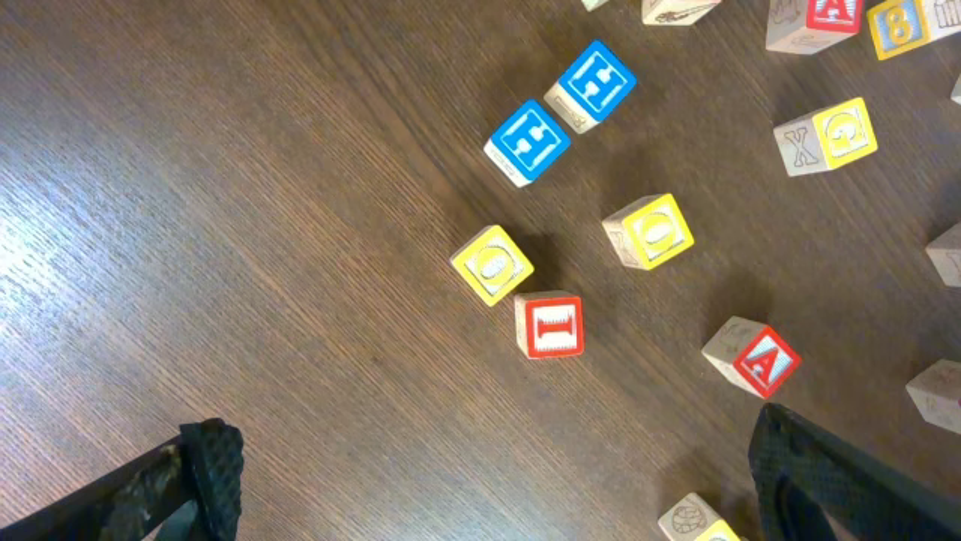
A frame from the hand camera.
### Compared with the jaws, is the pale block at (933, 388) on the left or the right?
Right

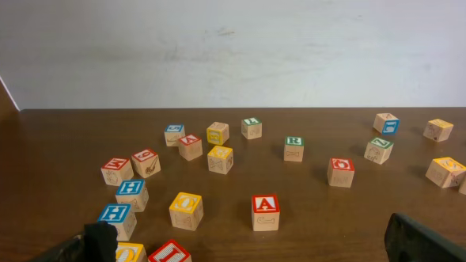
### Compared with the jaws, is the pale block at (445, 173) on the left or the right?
Right

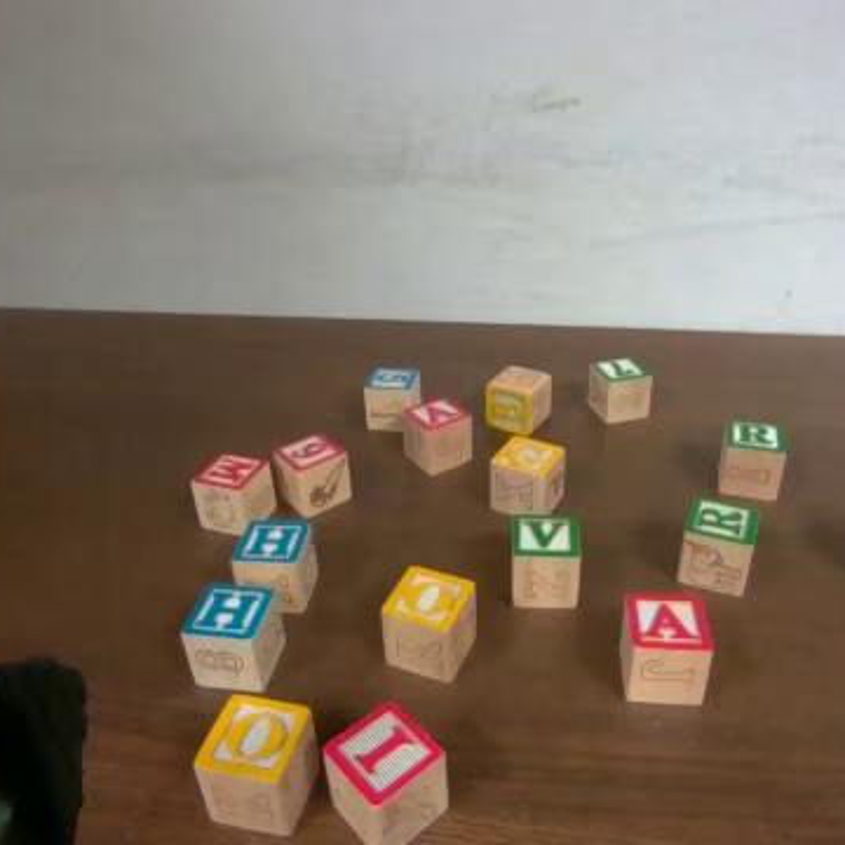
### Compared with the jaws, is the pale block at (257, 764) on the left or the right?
Left

